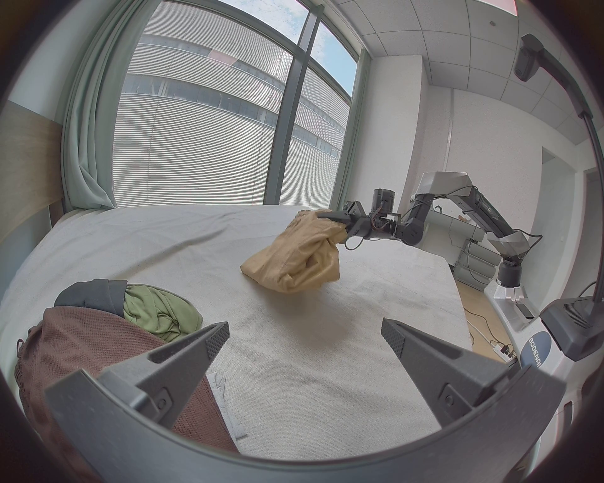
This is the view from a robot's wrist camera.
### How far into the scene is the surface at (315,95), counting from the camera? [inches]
55.9

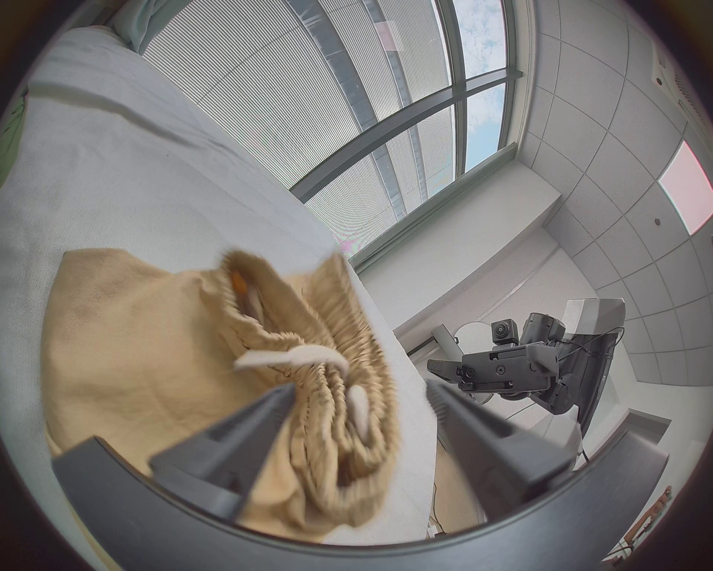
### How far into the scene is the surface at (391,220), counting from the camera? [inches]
77.6

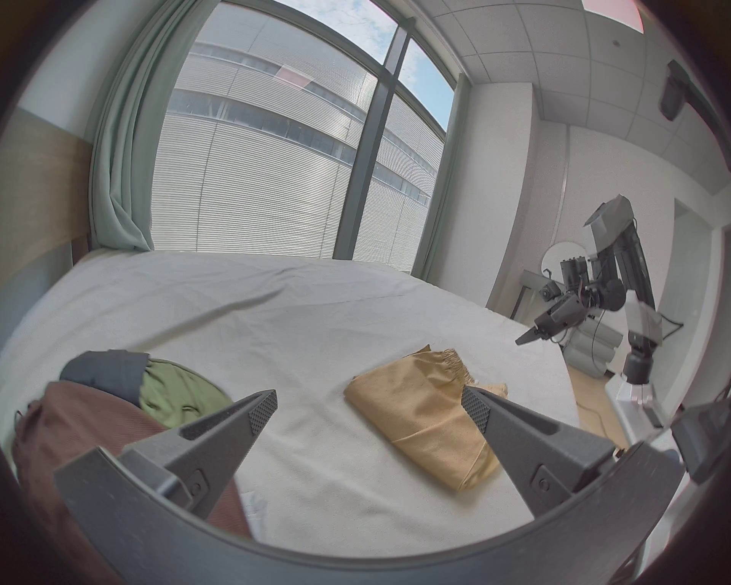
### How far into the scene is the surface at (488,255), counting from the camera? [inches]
69.7

